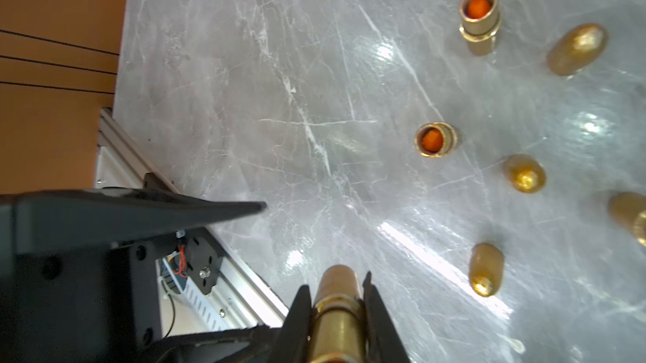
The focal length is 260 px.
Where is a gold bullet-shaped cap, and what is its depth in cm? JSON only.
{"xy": [583, 43], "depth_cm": 11.7}
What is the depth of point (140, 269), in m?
0.136
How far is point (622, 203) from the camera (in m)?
0.130
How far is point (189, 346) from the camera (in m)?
0.131
